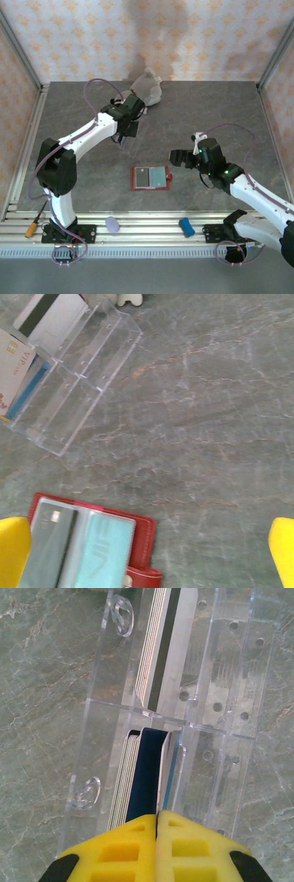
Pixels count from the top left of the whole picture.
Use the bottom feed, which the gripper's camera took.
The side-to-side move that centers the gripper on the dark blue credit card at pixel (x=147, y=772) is 6 mm to the left.
